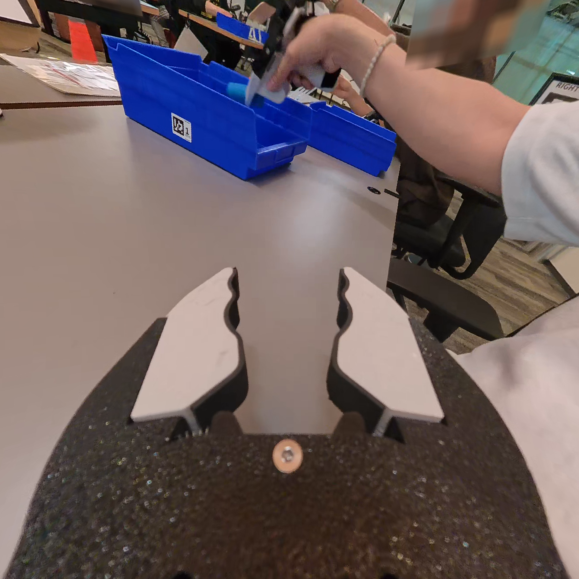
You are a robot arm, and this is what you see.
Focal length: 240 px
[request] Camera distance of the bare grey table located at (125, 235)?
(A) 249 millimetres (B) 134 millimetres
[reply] (A) 249 millimetres
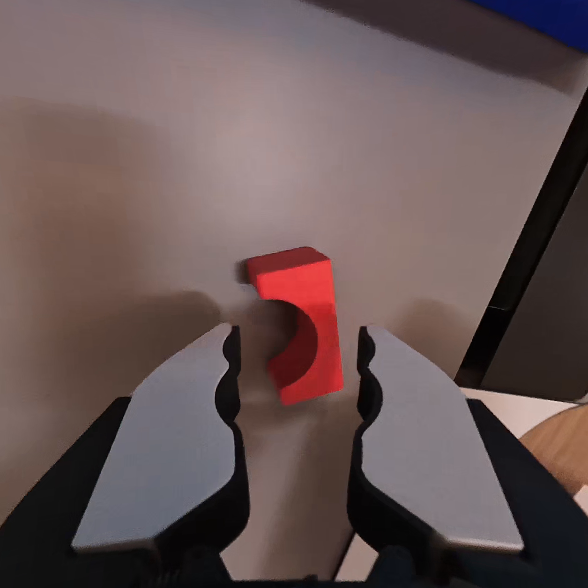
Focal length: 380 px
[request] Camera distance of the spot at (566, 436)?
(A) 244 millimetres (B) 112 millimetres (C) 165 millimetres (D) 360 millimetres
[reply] (B) 112 millimetres
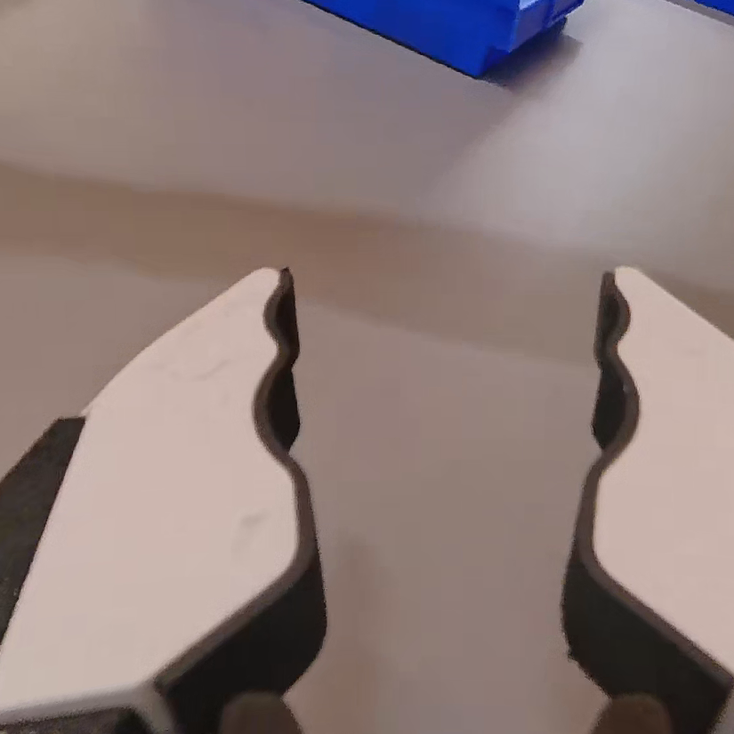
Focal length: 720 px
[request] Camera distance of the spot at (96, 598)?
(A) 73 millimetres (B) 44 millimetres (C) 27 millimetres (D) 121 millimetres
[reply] (A) 73 millimetres
